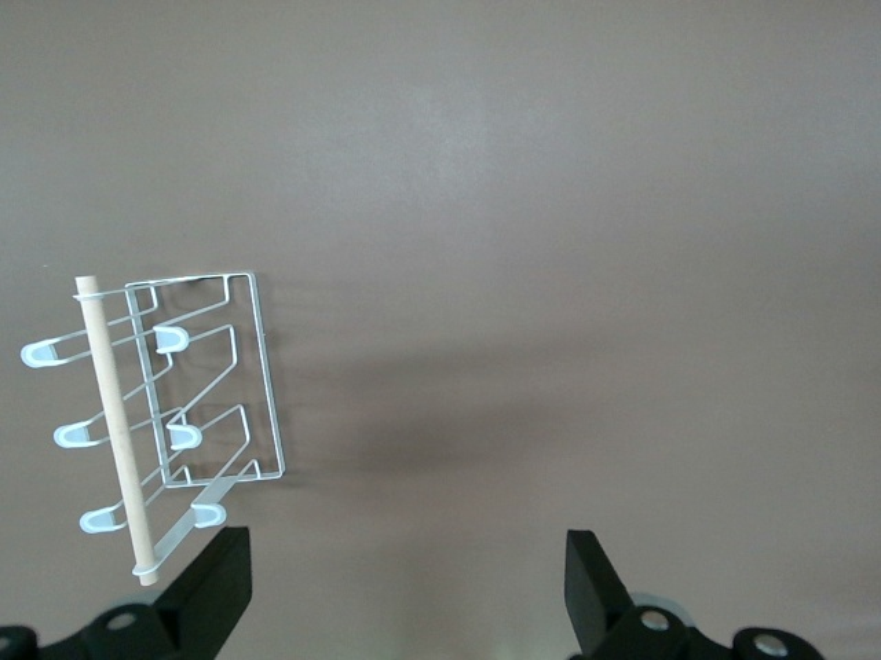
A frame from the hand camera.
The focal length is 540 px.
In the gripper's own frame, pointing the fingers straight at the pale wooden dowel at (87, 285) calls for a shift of 250 millimeters left and 80 millimeters up.
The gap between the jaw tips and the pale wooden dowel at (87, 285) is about 348 millimeters.
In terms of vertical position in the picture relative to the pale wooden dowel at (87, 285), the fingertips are further down.
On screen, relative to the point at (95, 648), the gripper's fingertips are higher.
